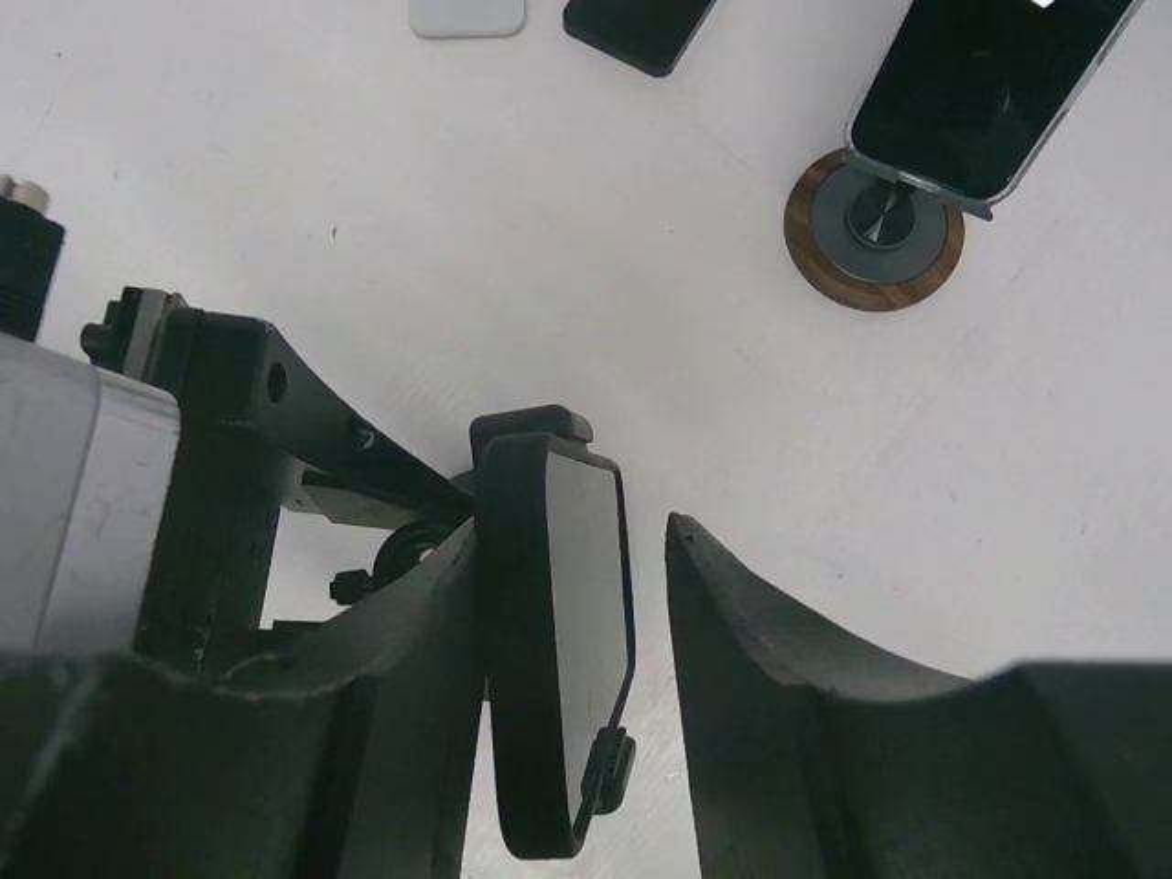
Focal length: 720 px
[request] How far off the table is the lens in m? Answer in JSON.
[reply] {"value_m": 0.354}
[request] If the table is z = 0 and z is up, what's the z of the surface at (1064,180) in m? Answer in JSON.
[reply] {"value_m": 0.000}
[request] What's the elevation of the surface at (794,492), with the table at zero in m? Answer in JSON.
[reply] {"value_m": 0.000}
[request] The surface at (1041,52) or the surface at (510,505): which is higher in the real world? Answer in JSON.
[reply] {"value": "surface at (510,505)"}
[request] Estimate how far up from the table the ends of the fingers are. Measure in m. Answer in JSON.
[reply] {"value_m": 0.204}
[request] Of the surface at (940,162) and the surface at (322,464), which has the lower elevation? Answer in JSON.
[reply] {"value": "surface at (940,162)"}
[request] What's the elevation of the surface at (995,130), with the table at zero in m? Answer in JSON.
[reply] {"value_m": 0.096}
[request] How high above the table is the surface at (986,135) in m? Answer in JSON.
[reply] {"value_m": 0.093}
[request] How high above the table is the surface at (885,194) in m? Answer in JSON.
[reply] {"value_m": 0.017}
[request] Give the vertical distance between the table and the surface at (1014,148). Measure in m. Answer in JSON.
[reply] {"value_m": 0.093}
